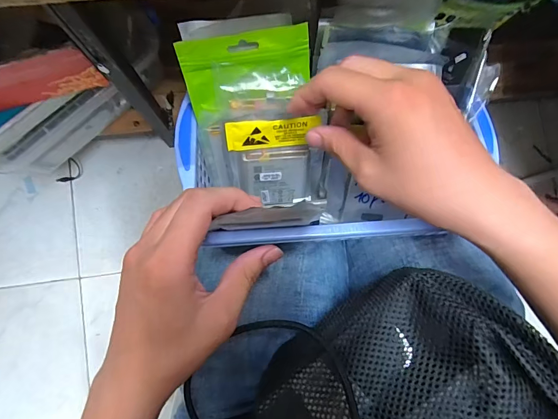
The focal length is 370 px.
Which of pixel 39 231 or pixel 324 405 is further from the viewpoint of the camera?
pixel 39 231

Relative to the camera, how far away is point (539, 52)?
89.8 cm

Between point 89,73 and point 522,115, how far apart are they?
1.026 m

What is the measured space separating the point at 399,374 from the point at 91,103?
2.140 ft

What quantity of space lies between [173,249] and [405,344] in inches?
6.64

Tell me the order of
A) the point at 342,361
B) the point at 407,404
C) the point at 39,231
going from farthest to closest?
1. the point at 39,231
2. the point at 342,361
3. the point at 407,404

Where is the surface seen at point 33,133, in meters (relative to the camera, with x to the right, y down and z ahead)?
(-0.398, -0.123, 0.598)

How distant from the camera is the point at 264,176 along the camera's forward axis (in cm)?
33.4

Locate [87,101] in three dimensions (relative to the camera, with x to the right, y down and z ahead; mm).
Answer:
(-335, -188, 646)

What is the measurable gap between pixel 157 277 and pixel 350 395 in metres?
0.153

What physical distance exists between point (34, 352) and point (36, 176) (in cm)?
42.0

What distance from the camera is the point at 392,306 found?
270 millimetres

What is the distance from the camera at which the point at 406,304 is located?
0.266 metres

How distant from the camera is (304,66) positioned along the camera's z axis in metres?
0.291

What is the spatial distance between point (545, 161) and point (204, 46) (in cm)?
106.3

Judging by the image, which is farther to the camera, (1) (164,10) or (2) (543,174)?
(2) (543,174)

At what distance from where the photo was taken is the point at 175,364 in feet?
0.717

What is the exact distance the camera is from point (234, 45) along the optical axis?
0.887ft

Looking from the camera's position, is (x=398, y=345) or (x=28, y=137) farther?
(x=28, y=137)

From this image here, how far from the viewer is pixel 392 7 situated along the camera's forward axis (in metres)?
0.316

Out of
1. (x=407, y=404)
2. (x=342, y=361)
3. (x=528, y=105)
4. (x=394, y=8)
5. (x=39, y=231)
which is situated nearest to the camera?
(x=407, y=404)

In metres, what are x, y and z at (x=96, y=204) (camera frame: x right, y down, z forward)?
(-0.437, -0.013, 0.887)

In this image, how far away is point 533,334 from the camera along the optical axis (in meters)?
0.223
